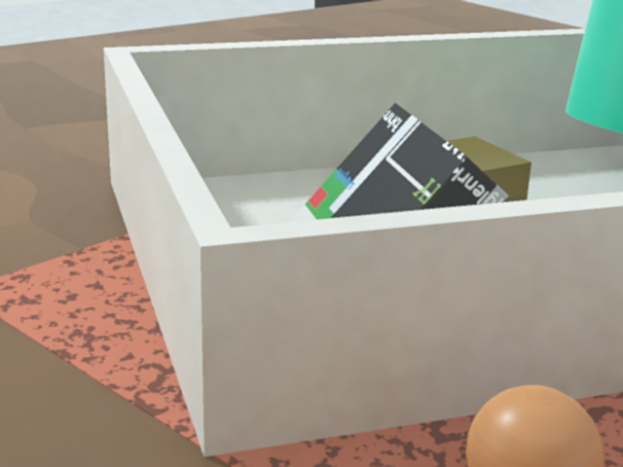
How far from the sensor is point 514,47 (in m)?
0.581

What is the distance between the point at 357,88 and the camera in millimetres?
562

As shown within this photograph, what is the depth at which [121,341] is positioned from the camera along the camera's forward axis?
1.291 feet

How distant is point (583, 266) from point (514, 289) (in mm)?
26

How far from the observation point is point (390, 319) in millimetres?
327

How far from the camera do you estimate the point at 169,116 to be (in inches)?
21.12

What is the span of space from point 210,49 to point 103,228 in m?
0.112

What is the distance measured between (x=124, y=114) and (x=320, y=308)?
0.185 metres

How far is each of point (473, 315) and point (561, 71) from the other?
303mm

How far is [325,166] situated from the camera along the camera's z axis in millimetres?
575

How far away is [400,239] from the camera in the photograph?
1.036 ft

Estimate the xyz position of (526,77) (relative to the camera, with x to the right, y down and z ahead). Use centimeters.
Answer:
(12.6, -9.2, 59.1)

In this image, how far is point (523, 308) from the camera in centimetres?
34.1

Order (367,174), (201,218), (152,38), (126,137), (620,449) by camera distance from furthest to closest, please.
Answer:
1. (152,38)
2. (126,137)
3. (367,174)
4. (620,449)
5. (201,218)

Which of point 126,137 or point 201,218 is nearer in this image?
point 201,218

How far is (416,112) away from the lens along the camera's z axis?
0.578 m

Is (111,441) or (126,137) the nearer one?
(111,441)

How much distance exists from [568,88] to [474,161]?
143 millimetres

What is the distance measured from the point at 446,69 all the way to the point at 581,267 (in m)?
0.255

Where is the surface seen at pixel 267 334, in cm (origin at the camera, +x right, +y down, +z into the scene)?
(-1.4, 3.2, 31.5)

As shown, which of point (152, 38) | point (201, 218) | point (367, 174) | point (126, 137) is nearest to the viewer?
point (201, 218)

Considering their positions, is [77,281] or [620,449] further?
[77,281]

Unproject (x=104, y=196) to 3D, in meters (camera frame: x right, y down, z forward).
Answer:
(-0.111, -0.020, 0.536)
